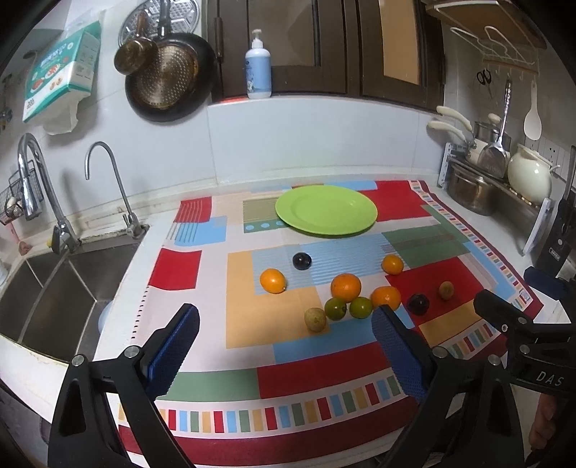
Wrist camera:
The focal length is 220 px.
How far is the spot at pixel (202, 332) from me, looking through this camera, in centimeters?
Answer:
25.0 cm
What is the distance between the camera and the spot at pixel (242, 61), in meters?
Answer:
0.406 m
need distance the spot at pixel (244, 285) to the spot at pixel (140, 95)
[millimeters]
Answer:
465 mm
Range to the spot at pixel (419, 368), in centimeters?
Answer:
5.9 cm
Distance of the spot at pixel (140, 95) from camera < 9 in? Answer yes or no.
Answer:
No
